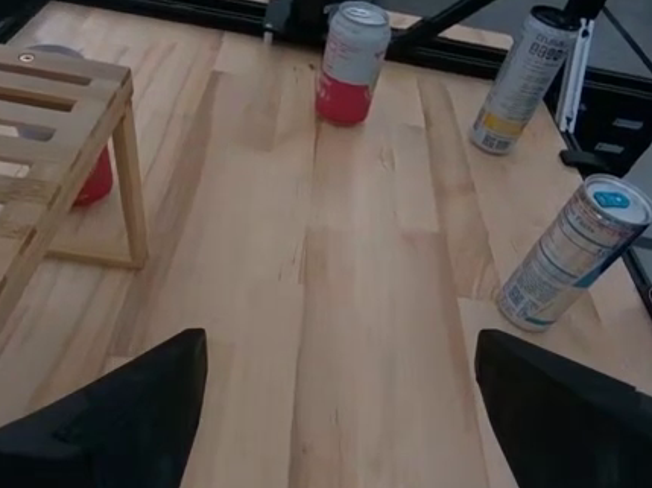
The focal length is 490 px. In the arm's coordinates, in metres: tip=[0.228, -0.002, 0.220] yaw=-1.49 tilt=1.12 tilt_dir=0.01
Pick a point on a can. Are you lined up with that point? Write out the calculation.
Can: at (608, 213)
Where the gripper would land, going straight down: below the image
Error right in the image ≈ 0.212 m
Error up in the image ≈ 0.200 m
Image right, in the arm's axes = (cos(yaw), sin(yaw)) = (cos(-1.49), sin(-1.49)) = (0.081, -0.997)
Image up, in the arm's axes = (-sin(yaw), cos(yaw)) = (0.997, 0.081)
Move = error right * image right + error up * image up = 0.212 * (0.081, -0.997) + 0.200 * (0.997, 0.081) = (0.217, -0.195) m
Goal = tip + move = (0.228, -0.002) + (0.217, -0.195) = (0.445, -0.197) m
Distance to move = sqrt(0.217^2 + (-0.195)^2) = 0.292 m
Lined up (within 0.02 m)? 0.292 >= 0.02, so no
